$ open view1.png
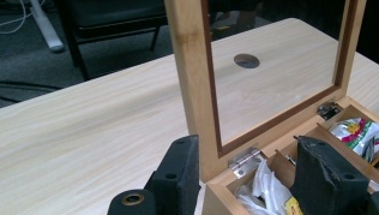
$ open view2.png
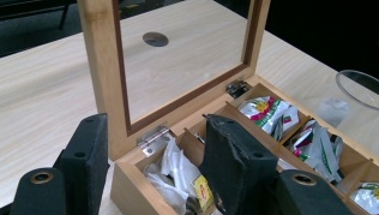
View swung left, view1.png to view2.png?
no
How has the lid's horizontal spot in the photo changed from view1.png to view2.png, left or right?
left
